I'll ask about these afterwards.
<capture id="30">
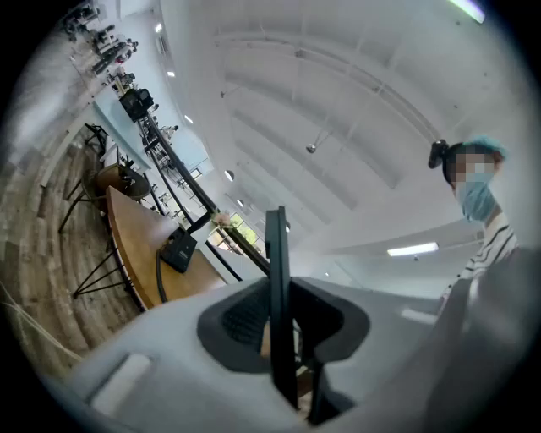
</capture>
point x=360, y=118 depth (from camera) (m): 1.9
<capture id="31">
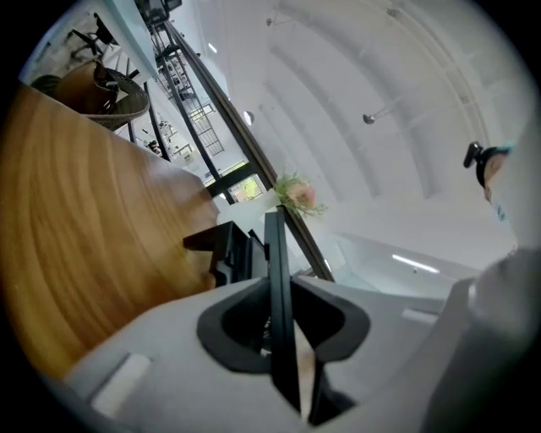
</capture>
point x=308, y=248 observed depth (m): 0.7
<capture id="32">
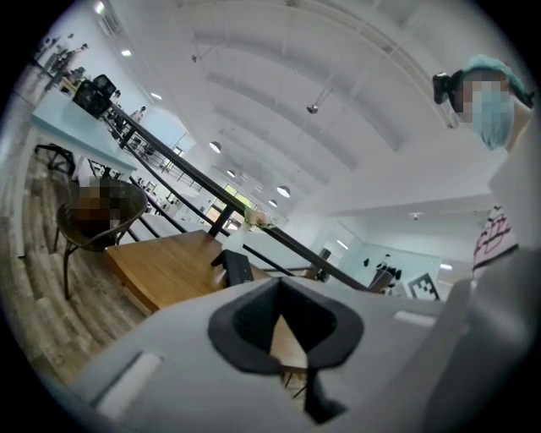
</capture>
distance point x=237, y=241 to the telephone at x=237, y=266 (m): 0.3
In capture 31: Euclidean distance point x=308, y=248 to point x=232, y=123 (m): 0.8
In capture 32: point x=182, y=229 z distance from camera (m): 0.9
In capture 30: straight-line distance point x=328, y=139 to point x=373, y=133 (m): 1.0
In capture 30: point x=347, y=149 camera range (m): 2.5
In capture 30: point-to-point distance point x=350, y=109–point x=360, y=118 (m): 0.3
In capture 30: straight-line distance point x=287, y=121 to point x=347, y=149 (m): 1.8
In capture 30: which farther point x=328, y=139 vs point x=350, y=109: point x=328, y=139
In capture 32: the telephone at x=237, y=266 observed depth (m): 0.5
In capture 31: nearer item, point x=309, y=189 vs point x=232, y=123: point x=309, y=189
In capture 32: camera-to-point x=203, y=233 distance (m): 0.7
